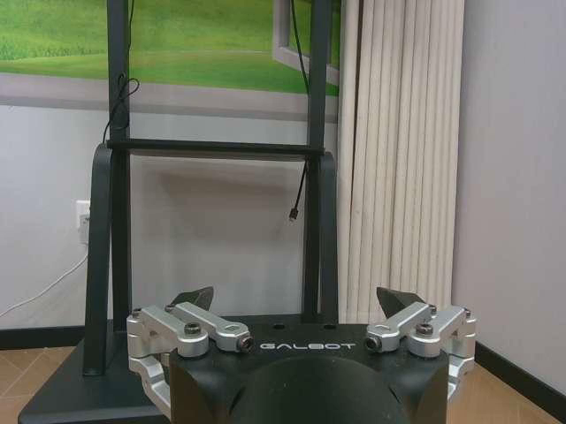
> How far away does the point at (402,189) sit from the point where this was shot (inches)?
~40.1 inches.
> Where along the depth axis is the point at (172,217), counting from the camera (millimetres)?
~1038 millimetres.
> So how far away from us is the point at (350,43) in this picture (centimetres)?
~96.2 centimetres.
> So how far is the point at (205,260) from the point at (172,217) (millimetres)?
~165 millimetres.
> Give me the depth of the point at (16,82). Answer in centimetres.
~92.1 centimetres.
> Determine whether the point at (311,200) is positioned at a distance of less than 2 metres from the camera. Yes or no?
Yes.
